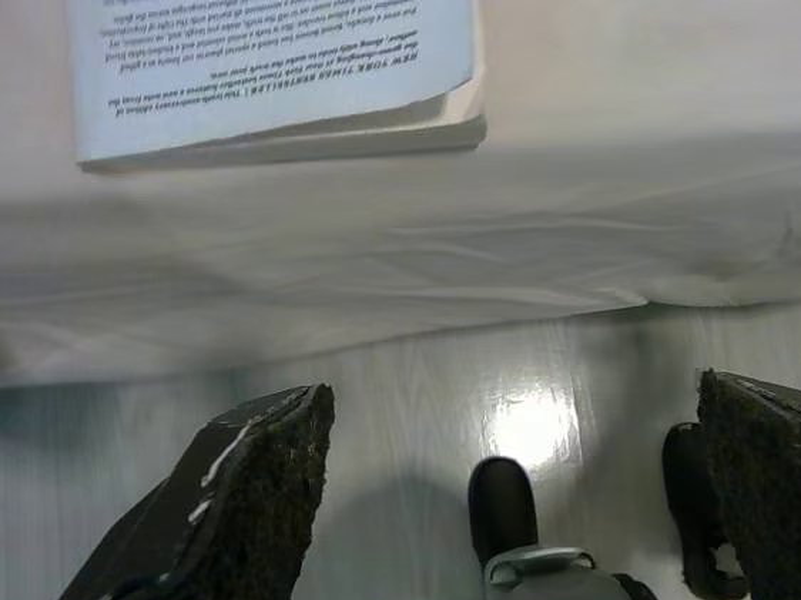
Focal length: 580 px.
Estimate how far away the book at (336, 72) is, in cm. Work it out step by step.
True size ~ 14.4 cm
Edge pixels: (73, 87), (483, 64)
Apparent size = sqrt((483 - 73)**2 + (87 - 64)**2) = 411 px
Distance from the camera = focal length * true size / apparent size = 580 * 14.4 / 411 = 20.3 cm
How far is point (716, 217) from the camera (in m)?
0.289
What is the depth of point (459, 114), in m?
0.202
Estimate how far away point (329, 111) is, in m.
0.203
